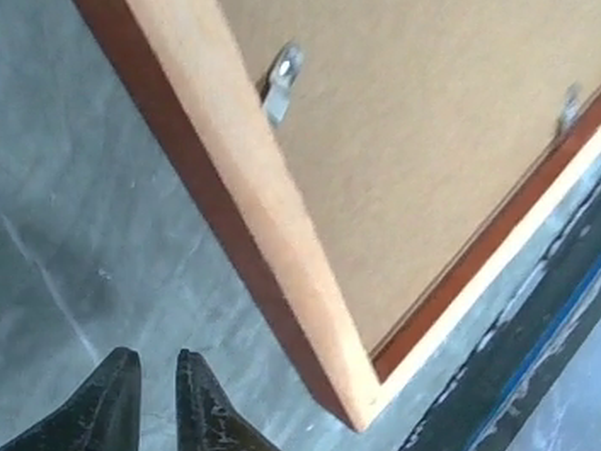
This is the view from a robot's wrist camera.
Distance of pixel (x=41, y=392) from the lens? Report lengths in inches. approx. 5.9 inches
Now find how far pixel (x=455, y=215) is from pixel (x=475, y=324). Report lengths in inches. approx. 3.8 inches
What's the range from the camera to pixel (x=356, y=51)? Report lengths in inches. approx. 6.6 inches
Between pixel (x=455, y=215) and pixel (x=475, y=324), what's closest to the camera? pixel (x=455, y=215)
